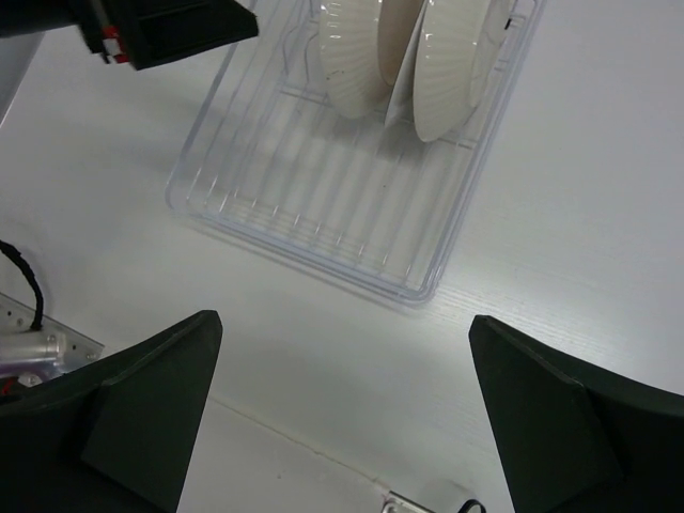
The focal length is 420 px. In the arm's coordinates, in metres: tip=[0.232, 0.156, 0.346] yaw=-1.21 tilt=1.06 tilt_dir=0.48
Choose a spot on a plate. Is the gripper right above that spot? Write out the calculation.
Plate: at (464, 31)
Going straight down, the gripper lands at: (404, 338)
Error right in the picture ≈ 0.069 m
Error up in the picture ≈ 0.244 m
Picture right, in the arm's axes = (cos(yaw), sin(yaw)) = (cos(-1.21), sin(-1.21)) = (0.353, -0.936)
Picture up, in the arm's axes = (-sin(yaw), cos(yaw)) = (0.936, 0.353)
Move = error right × picture right + error up × picture up = 0.069 × (0.353, -0.936) + 0.244 × (0.936, 0.353) = (0.253, 0.022) m
New position = tip + move = (0.232, 0.156) + (0.253, 0.022) = (0.485, 0.178) m
Length of the move = √(0.253² + 0.022²) = 0.254 m
Lined up (within 0.02 m)? 0.254 ≥ 0.02, so no
